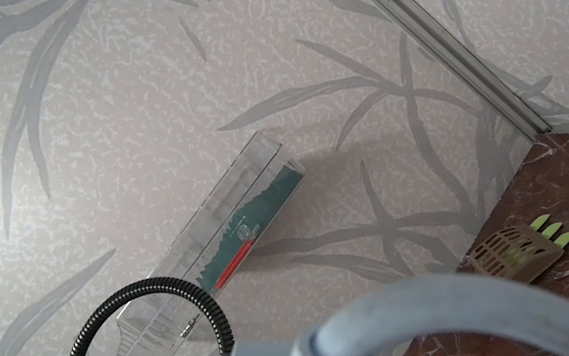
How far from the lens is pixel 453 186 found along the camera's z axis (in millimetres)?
703

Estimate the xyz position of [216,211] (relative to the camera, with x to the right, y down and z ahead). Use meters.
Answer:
(-0.109, 0.048, 0.648)

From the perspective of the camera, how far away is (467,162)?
703mm

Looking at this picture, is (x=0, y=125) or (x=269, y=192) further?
(x=0, y=125)

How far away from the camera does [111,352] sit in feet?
2.12

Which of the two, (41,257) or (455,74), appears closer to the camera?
(41,257)

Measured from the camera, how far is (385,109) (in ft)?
2.21

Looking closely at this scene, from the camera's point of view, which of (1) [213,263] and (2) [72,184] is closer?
(1) [213,263]

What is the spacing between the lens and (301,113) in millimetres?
657

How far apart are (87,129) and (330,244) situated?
42.8cm

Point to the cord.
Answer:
[414, 304]

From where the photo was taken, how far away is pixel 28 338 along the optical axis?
634mm

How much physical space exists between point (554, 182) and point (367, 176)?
0.28 meters

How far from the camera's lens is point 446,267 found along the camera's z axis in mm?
713

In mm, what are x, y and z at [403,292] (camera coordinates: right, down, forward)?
(19, 17, 63)

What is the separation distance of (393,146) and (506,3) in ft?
0.87

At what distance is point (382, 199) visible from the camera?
68.9cm
